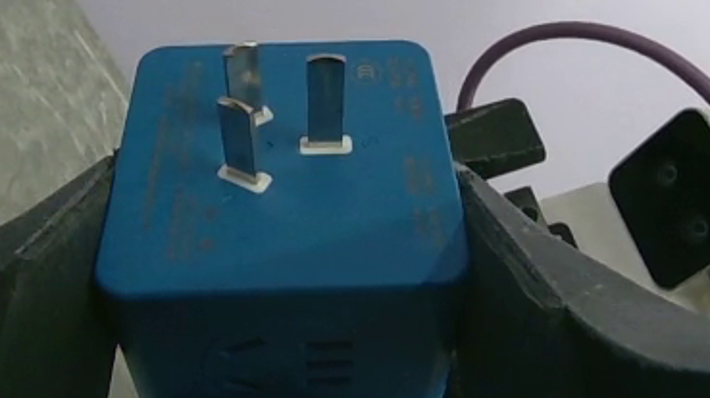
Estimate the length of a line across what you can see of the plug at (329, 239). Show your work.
Real size ~ 5.7 cm
Opposite edges: (101, 246), (465, 235)
Size in the image = sqrt((465 - 101)**2 + (246 - 235)**2) = 364 px
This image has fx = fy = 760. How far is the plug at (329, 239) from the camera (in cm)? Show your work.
Distance = focal length * real size / size in the image = 760 * 5.7 / 364 = 11.9 cm
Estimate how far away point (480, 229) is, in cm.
11.5
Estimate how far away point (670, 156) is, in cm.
22.6
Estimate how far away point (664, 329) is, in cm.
7.2
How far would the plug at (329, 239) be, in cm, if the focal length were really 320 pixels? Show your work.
Distance = focal length * real size / size in the image = 320 * 5.7 / 364 = 5.0 cm
